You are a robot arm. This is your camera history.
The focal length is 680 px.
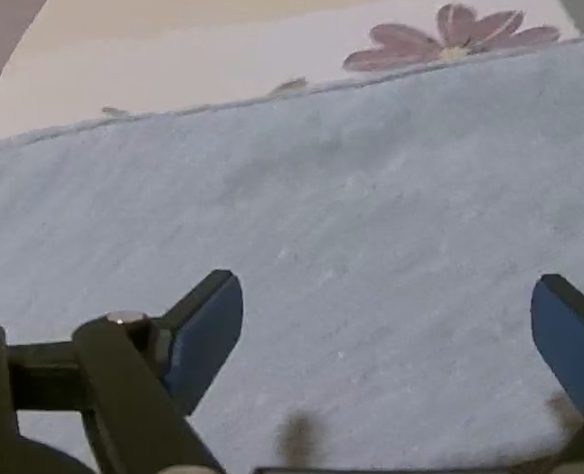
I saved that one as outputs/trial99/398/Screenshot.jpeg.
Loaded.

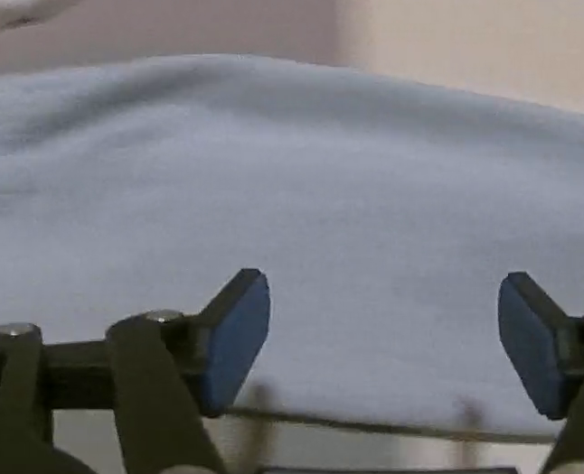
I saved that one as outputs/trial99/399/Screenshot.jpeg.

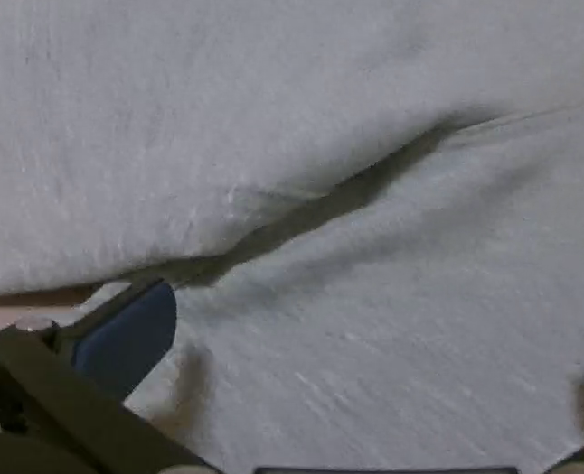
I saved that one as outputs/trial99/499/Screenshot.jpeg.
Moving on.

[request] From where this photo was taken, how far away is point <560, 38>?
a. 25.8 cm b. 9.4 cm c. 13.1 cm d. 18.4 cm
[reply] a
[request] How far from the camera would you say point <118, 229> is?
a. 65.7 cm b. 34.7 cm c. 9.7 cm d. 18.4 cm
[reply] d
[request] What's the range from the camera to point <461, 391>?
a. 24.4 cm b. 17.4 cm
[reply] b
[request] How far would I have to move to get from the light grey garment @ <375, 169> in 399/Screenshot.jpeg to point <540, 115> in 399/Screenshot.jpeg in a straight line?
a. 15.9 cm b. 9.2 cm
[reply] b
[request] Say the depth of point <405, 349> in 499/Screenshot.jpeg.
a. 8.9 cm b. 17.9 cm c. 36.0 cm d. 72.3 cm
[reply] b
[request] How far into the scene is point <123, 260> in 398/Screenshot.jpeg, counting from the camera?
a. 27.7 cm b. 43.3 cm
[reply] a
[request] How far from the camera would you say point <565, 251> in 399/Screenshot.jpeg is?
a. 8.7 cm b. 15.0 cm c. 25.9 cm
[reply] c
